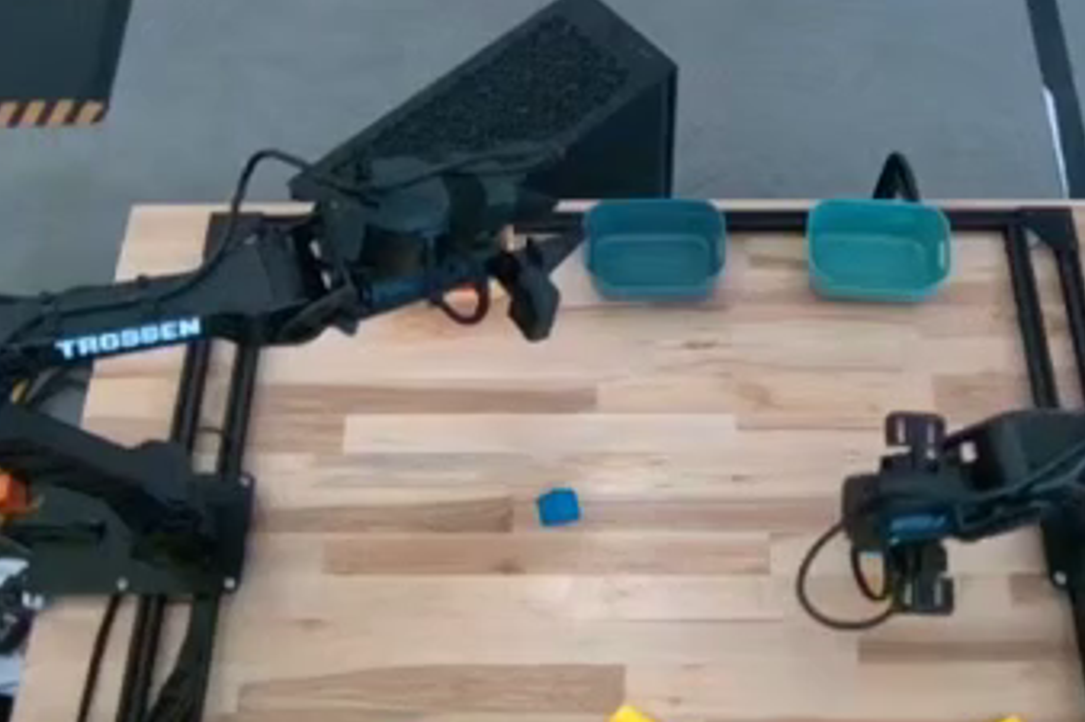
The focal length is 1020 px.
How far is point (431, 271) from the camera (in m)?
0.783
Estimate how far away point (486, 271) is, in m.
0.818
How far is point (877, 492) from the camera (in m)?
0.788
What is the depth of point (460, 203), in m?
0.777
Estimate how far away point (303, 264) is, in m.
0.738
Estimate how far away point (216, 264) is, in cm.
72.4
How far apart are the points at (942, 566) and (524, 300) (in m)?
0.447
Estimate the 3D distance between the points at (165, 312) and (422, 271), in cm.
18.2
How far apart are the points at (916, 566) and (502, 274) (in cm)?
45.1
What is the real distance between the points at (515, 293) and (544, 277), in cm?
2.7
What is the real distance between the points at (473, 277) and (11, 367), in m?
0.324
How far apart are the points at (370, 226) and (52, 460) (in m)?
0.324
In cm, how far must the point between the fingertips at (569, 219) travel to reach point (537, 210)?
2.9
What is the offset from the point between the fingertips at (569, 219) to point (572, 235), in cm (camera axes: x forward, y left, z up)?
-2.4, -0.4, -1.7
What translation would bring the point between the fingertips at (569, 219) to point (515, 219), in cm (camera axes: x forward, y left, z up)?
-0.6, 4.7, -0.1
